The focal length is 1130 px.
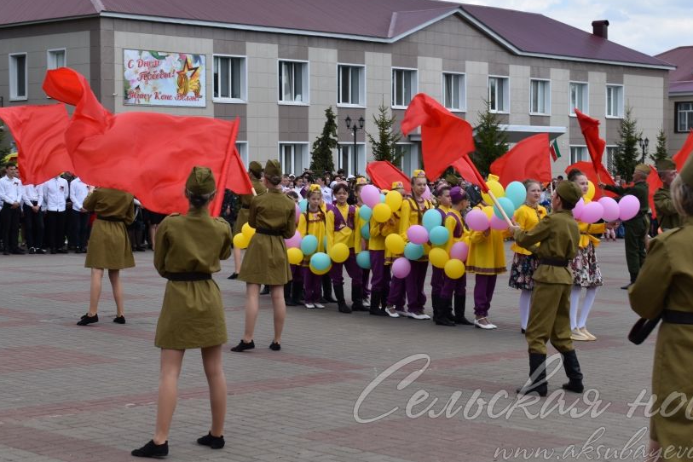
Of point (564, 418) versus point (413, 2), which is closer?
point (564, 418)

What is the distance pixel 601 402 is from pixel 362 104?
118ft

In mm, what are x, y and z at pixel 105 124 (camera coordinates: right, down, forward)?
(-1931, -850, 9038)

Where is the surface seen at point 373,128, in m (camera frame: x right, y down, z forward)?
(1.09, -4.11, 45.15)

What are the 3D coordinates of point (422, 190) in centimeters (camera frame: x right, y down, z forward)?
(98, -52, 1463)

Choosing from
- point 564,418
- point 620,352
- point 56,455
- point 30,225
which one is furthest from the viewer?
point 30,225

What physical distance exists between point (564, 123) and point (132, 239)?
1218 inches

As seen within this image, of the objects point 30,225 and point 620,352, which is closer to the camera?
point 620,352

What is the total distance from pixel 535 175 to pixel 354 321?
2989 millimetres

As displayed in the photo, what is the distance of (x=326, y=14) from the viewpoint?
44.3m

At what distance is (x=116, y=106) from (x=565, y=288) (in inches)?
1150

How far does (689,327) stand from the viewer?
543 cm

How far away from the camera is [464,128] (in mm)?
11505

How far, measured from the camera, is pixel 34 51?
3864cm

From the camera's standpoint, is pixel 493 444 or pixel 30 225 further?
pixel 30 225

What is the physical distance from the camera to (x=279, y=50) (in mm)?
41270

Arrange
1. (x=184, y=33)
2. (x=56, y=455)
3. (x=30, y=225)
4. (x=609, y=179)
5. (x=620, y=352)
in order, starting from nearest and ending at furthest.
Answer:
(x=56, y=455) < (x=620, y=352) < (x=609, y=179) < (x=30, y=225) < (x=184, y=33)

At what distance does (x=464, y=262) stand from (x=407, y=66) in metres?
32.9

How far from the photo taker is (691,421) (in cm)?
530

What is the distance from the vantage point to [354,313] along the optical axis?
15.3 m

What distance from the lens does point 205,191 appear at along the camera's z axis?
24.3 feet

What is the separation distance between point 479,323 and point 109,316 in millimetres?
4617

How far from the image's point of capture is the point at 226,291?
1753 cm
